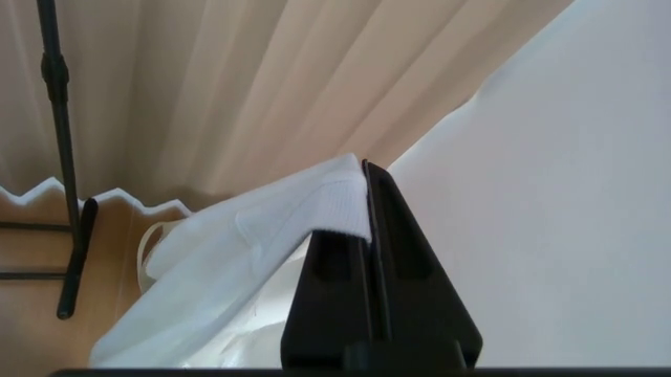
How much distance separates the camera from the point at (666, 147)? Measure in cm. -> Close to 62cm.
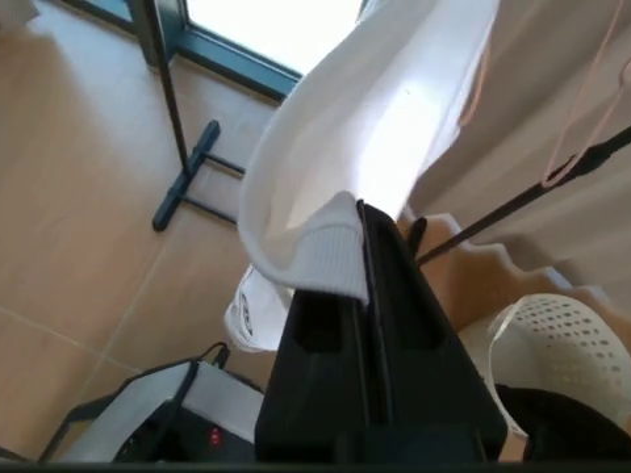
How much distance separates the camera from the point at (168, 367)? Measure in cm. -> Close to 97cm.
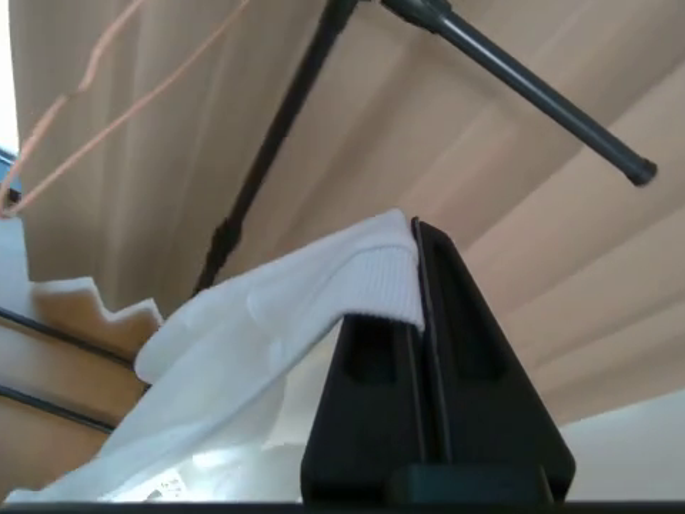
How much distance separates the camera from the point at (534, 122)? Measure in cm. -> Close to 61cm.
